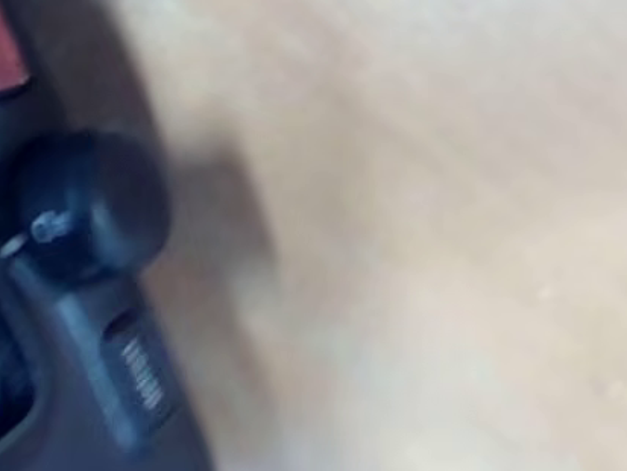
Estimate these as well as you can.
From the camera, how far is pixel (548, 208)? around 0.275 metres
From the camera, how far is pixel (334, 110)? around 0.290 metres
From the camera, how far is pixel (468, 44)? around 0.269 metres
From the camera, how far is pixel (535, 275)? around 0.283 metres
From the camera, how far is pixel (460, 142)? around 0.278 metres
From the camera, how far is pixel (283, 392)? around 0.331 metres
